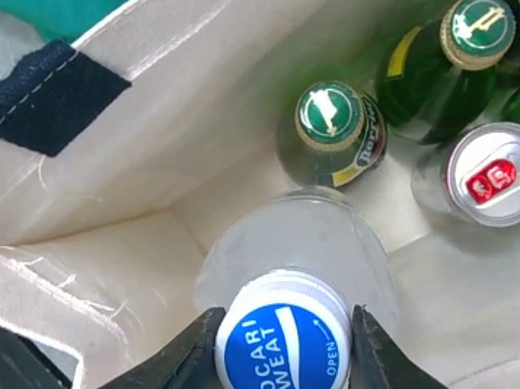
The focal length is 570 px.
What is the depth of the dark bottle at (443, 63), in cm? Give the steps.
Real size ≈ 5.6 cm
Opposite edges: (411, 31), (485, 105)
Size in the image = √((485 − 411)² + (105 − 31)²) = 105 px
Distance from the camera = focal length × real size ÷ size in the image = 570 × 5.6 ÷ 105 = 30.4 cm
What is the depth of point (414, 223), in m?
0.415
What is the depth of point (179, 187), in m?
0.390
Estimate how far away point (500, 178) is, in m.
0.283
